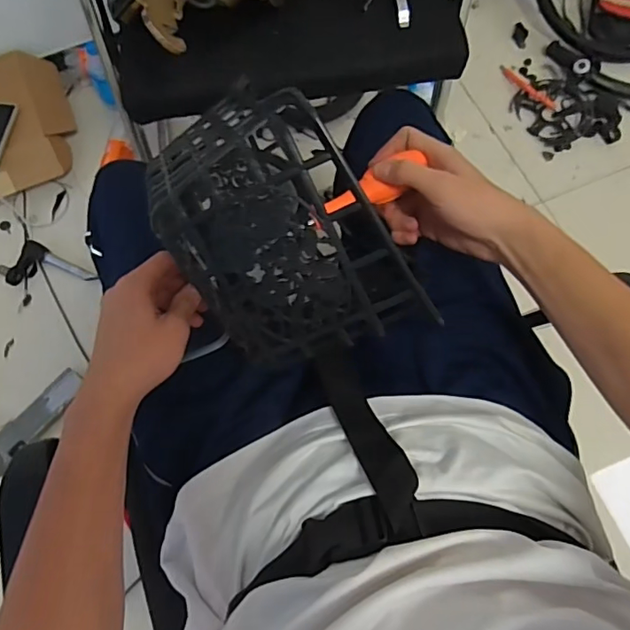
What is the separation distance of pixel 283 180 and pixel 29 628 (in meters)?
0.30

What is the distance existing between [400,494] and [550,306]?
0.18 meters

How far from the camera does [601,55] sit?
4.221 feet

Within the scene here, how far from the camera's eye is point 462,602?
0.29m

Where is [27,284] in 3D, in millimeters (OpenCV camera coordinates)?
(-600, -62, 1070)

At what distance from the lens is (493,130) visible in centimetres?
123.3

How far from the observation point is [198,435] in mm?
461

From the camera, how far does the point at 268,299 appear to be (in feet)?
1.21

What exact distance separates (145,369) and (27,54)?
110.7cm

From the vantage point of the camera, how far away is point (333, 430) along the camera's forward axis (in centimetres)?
42.1

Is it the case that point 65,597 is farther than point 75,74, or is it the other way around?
point 75,74

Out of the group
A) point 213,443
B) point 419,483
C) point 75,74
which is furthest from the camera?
point 75,74

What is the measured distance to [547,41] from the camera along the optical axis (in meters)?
1.29

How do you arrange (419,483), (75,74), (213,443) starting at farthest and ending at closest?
(75,74)
(213,443)
(419,483)

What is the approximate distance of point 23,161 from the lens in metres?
1.09

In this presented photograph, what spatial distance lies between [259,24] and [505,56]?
81.3 cm

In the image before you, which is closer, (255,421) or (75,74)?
(255,421)

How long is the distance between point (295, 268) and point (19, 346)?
2.995 feet

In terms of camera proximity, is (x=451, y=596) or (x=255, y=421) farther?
(x=255, y=421)

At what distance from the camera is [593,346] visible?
38.2cm

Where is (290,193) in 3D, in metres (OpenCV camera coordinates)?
(-0.016, -0.077, 0.335)

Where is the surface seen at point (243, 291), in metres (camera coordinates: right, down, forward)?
(-0.051, -0.016, 0.366)

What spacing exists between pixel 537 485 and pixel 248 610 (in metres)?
0.22
